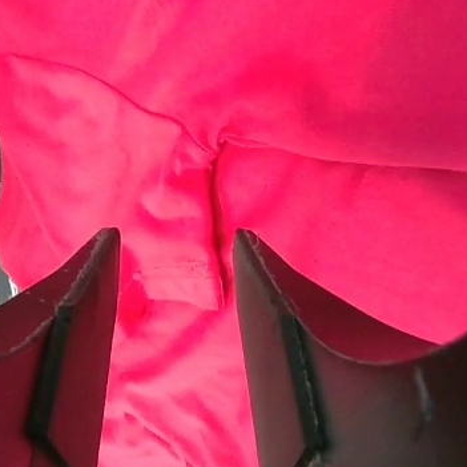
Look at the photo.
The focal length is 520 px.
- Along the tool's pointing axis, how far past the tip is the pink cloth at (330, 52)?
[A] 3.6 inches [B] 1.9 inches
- [B]
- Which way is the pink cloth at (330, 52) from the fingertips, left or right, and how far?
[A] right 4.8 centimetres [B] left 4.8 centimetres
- [A]
